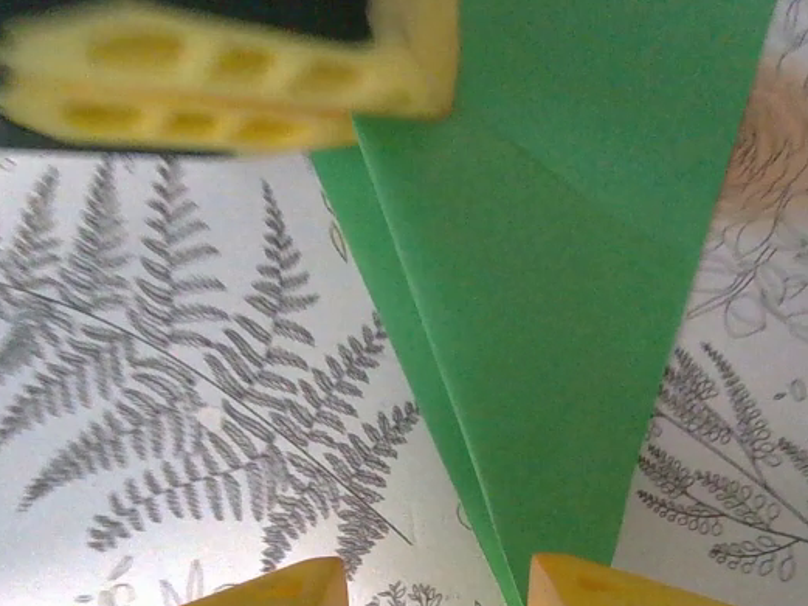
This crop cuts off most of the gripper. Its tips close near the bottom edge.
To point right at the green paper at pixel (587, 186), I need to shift 3.2 cm right and 5.0 cm up.
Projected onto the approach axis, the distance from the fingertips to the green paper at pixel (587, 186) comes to 6.1 cm.
